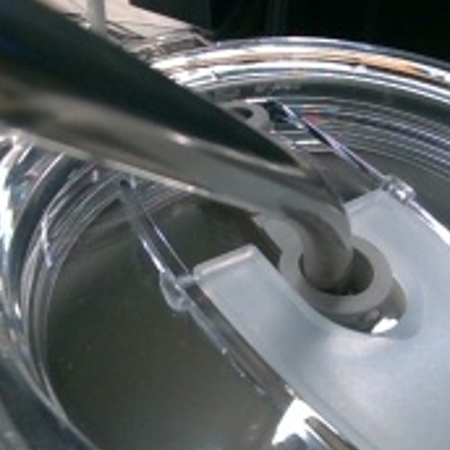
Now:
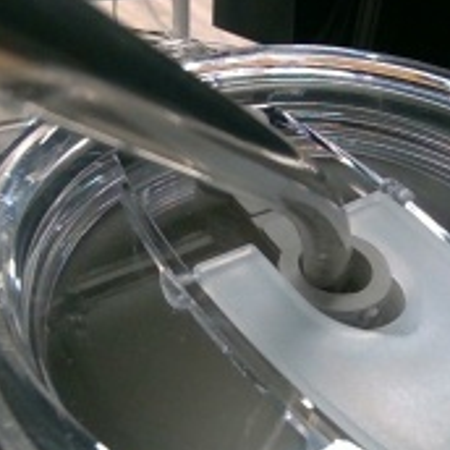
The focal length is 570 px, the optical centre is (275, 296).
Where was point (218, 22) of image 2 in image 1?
[135, 1]
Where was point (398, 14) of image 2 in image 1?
out of view
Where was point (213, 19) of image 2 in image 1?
out of view
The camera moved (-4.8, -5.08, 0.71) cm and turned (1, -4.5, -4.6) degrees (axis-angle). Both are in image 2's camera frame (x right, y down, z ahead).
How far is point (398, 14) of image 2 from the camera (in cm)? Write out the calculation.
Same point in image 1: out of view, so can't triangulate
Depth ≈ 145.7 cm
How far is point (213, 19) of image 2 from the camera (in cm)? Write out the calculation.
Same point in image 1: out of view, so can't triangulate
Depth ≈ 202.6 cm
